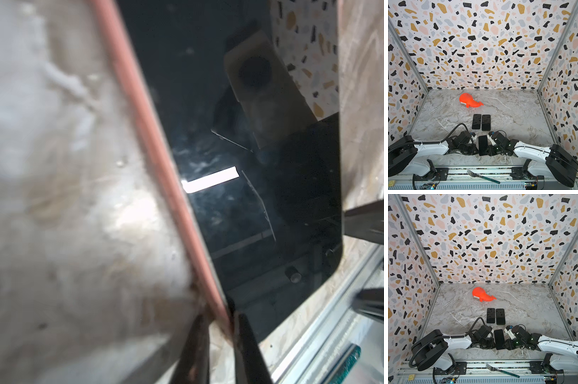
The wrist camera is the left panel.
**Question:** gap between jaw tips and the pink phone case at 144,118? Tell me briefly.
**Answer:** My estimate: 79mm.

